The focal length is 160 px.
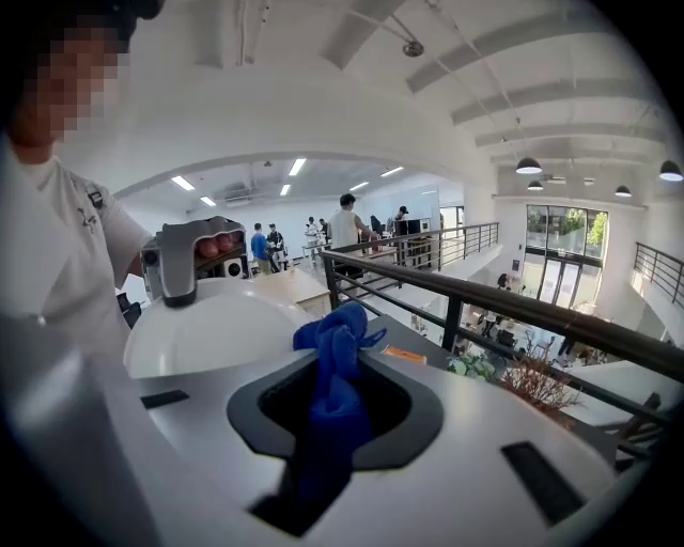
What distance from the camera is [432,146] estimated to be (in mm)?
2360

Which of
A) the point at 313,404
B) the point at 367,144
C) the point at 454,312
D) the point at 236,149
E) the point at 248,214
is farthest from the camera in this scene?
the point at 248,214

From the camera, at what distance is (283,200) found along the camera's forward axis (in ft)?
17.187

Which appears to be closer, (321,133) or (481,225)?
(321,133)

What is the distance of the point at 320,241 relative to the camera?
5227 millimetres

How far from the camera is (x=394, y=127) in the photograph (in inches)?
76.39

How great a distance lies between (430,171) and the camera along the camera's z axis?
8.273 feet

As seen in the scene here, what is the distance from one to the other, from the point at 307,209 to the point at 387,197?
9.446ft

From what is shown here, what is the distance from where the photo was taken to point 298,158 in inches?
64.74

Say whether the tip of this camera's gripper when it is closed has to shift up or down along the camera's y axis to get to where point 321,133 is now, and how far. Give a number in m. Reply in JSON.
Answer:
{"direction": "up", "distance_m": 1.661}

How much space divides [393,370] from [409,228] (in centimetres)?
370.8

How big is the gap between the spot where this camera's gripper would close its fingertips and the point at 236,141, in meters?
2.031

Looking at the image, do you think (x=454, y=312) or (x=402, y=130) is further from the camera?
(x=402, y=130)

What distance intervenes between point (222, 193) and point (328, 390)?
20.589ft

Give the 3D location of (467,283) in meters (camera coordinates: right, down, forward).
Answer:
(0.511, 0.052, 0.559)

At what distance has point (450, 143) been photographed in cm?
256.4

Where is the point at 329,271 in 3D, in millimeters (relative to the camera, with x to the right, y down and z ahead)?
(-139, 12, 1833)

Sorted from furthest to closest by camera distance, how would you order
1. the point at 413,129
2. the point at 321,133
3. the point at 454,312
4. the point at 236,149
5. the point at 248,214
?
the point at 248,214 → the point at 413,129 → the point at 321,133 → the point at 236,149 → the point at 454,312

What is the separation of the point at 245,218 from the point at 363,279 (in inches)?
191.44

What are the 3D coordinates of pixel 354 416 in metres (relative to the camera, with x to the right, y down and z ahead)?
(0.007, 0.082, 0.073)

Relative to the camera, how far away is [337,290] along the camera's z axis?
178.4cm

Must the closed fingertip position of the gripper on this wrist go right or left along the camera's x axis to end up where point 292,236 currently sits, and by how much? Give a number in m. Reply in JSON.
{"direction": "left", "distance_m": 1.731}

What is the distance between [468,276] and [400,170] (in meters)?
3.683

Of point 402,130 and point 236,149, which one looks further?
point 402,130

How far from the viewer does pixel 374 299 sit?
8.304 feet

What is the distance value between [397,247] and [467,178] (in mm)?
2805

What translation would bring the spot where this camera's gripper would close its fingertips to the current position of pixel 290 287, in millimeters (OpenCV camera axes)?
(-525, 123, 1506)
